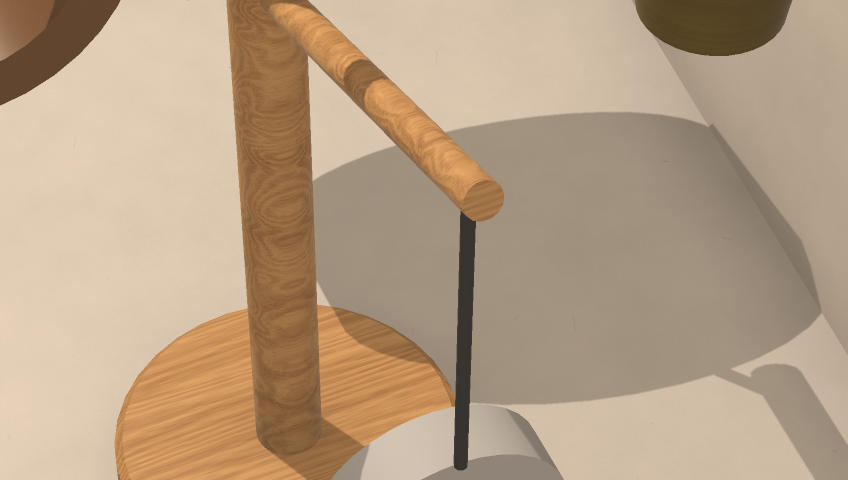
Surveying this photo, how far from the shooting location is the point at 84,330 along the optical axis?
0.901 meters

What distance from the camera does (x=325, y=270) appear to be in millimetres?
922

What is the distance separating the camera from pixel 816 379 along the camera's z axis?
0.888 metres

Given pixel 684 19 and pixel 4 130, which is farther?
pixel 4 130

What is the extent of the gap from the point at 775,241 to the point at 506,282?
0.105 meters

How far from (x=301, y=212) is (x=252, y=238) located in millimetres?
19

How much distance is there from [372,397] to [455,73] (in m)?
0.183

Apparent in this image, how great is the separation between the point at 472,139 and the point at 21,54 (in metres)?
0.317

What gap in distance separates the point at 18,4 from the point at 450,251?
0.280 meters

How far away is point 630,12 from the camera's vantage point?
3.350ft

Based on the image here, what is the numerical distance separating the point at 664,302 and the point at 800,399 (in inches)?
2.55

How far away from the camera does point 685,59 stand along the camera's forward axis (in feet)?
3.222

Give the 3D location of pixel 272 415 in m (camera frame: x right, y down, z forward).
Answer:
(-0.051, 0.059, 0.831)

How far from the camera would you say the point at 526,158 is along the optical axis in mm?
963

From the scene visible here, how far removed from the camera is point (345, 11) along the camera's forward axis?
102.0 cm

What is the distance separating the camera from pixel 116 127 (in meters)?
0.973

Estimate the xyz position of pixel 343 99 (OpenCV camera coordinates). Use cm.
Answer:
(-3.2, -5.6, 98.5)

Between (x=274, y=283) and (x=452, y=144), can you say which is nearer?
(x=452, y=144)

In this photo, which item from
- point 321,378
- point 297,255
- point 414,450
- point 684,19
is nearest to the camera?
point 414,450

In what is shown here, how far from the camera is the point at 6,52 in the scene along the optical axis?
2.236ft

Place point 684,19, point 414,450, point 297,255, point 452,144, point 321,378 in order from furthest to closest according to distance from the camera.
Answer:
1. point 321,378
2. point 297,255
3. point 684,19
4. point 414,450
5. point 452,144

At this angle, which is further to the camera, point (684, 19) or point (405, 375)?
point (405, 375)

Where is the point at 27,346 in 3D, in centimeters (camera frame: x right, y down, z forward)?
(-14.5, 3.9, 89.6)
